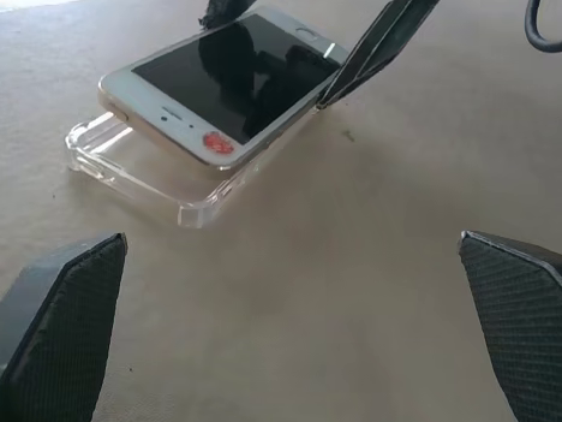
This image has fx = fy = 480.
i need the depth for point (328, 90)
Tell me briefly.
Estimated at 0.207 metres.

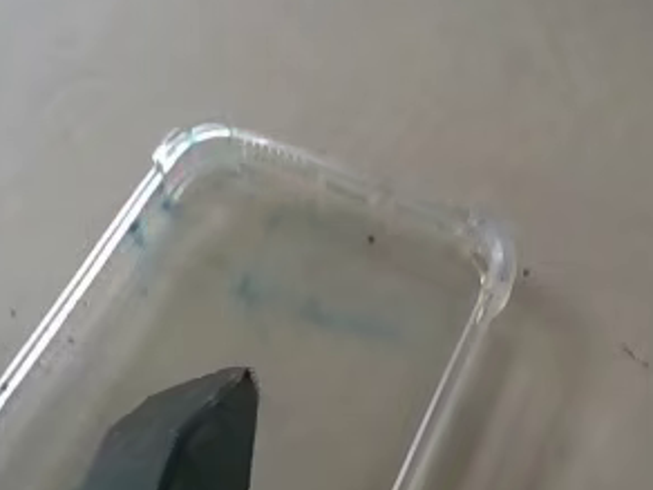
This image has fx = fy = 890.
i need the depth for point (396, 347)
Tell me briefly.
Estimated at 0.141 metres.

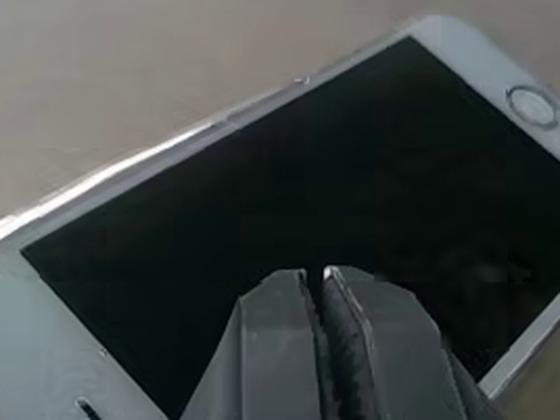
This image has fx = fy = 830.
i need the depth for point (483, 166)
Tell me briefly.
Estimated at 0.156 metres.

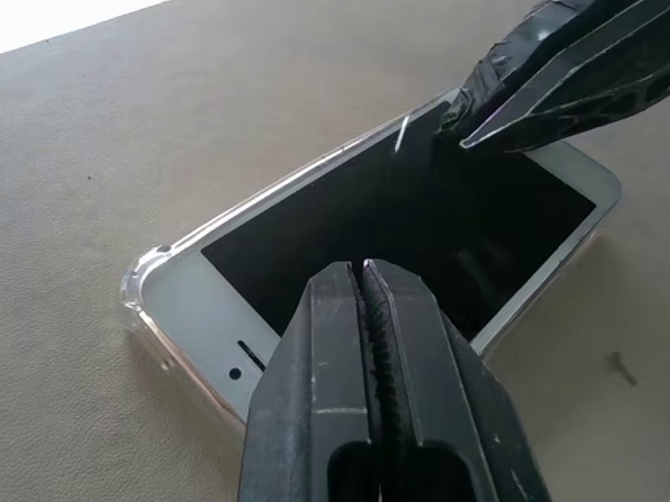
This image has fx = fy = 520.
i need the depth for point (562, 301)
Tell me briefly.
Estimated at 0.139 metres.

